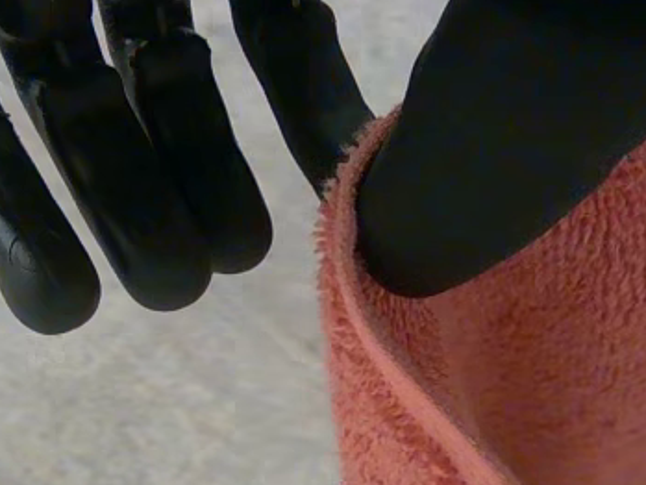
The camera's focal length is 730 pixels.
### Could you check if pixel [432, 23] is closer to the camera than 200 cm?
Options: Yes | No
Yes

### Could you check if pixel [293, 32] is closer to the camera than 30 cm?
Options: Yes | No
Yes

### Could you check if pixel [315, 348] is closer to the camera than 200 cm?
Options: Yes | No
Yes

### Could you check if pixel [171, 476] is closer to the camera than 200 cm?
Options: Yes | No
Yes

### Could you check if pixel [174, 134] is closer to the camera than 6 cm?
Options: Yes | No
No

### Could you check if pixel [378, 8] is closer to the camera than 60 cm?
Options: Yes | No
No

